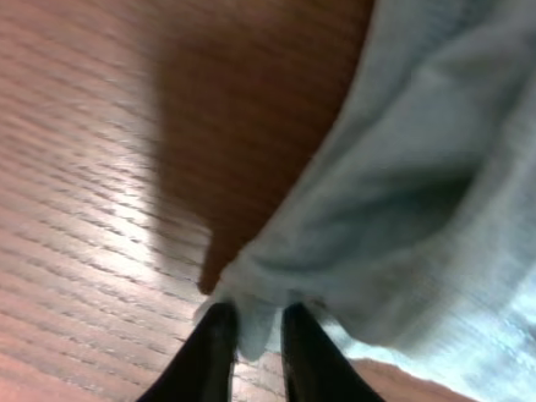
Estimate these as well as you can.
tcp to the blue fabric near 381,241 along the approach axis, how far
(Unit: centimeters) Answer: 1.3
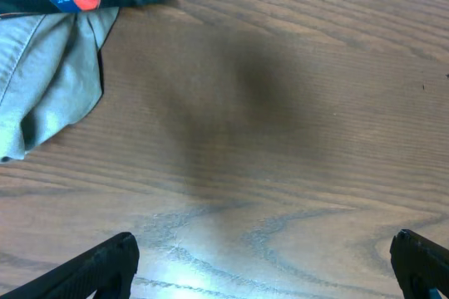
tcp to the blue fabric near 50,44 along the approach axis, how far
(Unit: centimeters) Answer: 15.7
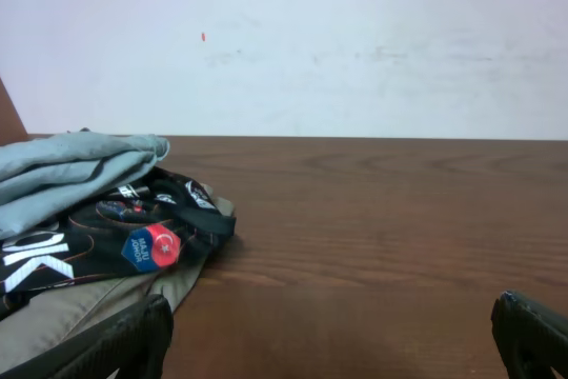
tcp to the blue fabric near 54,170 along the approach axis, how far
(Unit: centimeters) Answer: 15.8
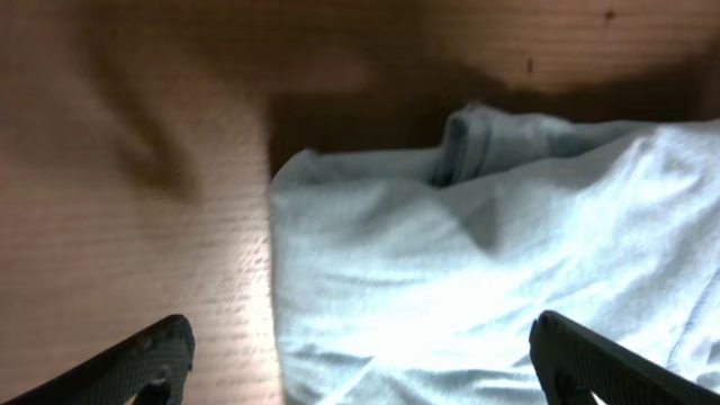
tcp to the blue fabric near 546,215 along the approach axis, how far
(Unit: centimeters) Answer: 5.0
